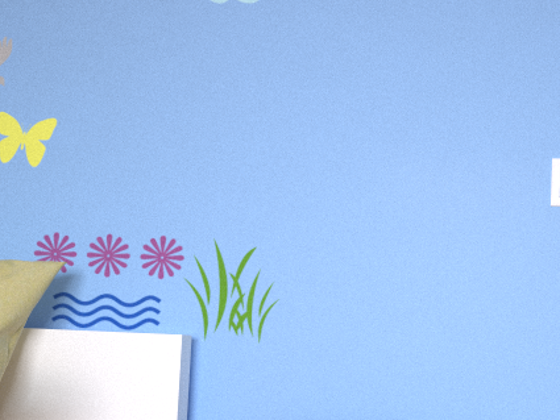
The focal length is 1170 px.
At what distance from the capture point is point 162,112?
6.82 feet

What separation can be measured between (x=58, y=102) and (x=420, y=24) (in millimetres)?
655

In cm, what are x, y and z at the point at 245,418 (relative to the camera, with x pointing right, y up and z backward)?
(-6, -35, -197)

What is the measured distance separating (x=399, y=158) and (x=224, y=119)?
0.32 metres

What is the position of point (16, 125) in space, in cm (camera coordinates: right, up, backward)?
(-46, 15, -214)

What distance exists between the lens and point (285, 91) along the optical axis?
6.66ft

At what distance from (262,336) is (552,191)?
1.79 ft

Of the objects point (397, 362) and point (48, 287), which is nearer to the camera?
point (397, 362)

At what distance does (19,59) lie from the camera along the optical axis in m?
2.15

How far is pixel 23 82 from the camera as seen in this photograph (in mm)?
2147

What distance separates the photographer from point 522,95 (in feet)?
6.34

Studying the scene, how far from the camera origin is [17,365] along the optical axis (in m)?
1.99

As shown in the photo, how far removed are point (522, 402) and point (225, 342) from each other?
0.51 metres

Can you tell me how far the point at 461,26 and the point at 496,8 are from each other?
7 cm

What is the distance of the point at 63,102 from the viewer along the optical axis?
2.12 metres

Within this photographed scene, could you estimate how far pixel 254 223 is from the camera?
202 centimetres

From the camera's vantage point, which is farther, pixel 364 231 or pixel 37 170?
pixel 37 170

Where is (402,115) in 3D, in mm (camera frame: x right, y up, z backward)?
(208, 161, -1978)

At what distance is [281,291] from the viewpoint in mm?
1988

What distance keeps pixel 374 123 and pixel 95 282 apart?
22.0 inches
